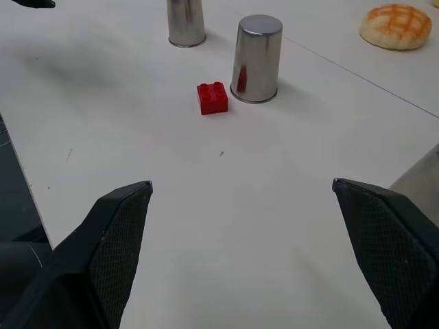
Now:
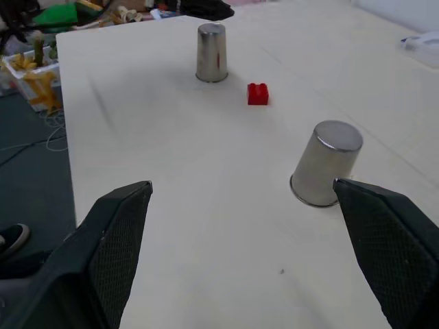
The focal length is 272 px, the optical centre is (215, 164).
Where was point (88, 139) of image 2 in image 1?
[17, 88]
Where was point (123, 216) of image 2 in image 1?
on the gripper
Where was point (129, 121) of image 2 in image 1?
[60, 65]
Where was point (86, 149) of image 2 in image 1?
[16, 96]
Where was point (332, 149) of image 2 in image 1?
[256, 36]
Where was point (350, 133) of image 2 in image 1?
[272, 22]
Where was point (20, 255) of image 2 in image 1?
out of view
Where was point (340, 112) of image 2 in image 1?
hidden
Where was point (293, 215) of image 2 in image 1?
[236, 115]
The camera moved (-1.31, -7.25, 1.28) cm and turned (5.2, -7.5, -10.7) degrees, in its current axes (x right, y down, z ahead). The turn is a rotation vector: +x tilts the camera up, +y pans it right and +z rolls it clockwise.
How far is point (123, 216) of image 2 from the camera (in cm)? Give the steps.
Match in image 1: it moves with the camera, so can't triangulate
Estimated depth ~ 7.4 cm
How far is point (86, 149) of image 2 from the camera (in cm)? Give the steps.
Match in image 1: (16, 96)
Lens distortion: small
Corrected for the turn = (16, 96) rotated by (-5.2, 7.5, 10.7) degrees = (81, 97)
Parallax in y = 97 - 149 = -52 px
Pixels from centre = 97 - 164 = -67 px
Depth = (focal length * move down - pixels from centre * move ahead) / parallax = (272 * (-7.25) - (-67) * 1.28) / (-52) = (-1972 - (-85.76)) / (-52) = -1886.24 / (-52) = 36.3 cm
